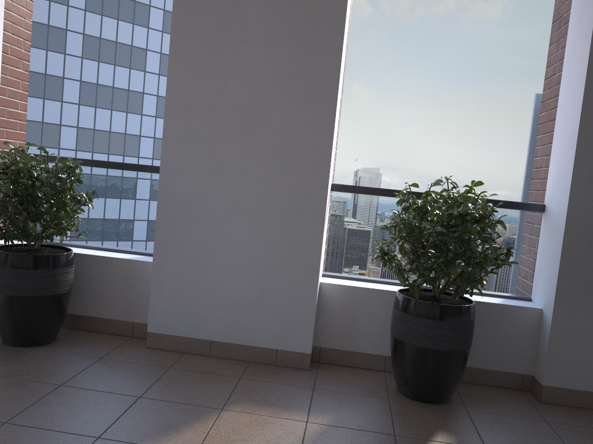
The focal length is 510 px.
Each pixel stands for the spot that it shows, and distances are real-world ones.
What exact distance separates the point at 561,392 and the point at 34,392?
2731mm

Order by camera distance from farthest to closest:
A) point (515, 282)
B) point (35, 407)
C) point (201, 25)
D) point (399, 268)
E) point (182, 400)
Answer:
1. point (515, 282)
2. point (201, 25)
3. point (399, 268)
4. point (182, 400)
5. point (35, 407)

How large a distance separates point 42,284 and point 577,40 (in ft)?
10.8

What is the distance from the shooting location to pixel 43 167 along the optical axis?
2952 millimetres

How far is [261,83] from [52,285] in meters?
1.65

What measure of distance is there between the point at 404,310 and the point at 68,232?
7.52 ft

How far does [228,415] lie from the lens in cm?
234

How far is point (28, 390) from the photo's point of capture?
94.2 inches

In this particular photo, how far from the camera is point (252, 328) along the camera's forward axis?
3028 mm

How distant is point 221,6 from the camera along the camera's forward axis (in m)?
2.92

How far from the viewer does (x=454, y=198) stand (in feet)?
8.42

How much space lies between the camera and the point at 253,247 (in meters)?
3.00

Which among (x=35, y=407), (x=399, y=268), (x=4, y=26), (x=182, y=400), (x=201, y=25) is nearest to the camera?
(x=35, y=407)

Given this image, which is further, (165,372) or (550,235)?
(550,235)

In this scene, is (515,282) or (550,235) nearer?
(550,235)

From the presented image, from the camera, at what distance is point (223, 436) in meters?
2.15

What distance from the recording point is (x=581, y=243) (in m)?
2.79

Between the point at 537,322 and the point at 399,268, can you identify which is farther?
the point at 537,322

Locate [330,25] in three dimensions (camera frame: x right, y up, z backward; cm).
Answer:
(19, 110, -286)

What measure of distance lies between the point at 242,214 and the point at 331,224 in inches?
24.1

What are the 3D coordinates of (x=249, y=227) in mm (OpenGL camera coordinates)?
(-275, -32, -2991)

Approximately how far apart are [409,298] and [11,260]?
2.16 metres

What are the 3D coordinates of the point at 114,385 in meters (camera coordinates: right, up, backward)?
(-0.90, -0.81, -2.54)
